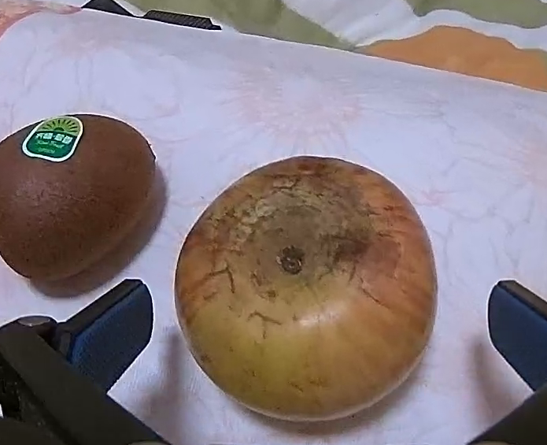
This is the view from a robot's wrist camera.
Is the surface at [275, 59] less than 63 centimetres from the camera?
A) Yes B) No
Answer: A
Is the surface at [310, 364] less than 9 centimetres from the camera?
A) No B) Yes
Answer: A
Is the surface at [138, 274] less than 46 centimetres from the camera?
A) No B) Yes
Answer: B
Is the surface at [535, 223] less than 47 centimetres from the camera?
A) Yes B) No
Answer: A
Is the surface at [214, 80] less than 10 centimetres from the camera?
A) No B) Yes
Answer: A
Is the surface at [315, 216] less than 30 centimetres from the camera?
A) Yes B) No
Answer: A
